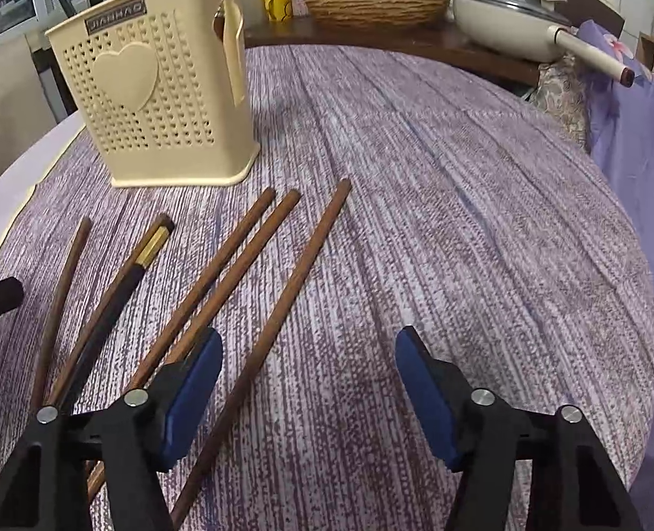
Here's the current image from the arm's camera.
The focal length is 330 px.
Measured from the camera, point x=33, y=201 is 9.5 inches away.
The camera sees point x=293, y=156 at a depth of 9.9 inches.
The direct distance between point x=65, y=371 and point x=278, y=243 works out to 5.7 inches.
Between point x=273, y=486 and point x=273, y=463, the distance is 0.4 inches.
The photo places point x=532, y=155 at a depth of 10.0 inches.
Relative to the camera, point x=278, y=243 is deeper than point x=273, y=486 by 3.3 inches.
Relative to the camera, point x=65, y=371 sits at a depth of 5.0 inches.
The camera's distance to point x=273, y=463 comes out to 4.5 inches.
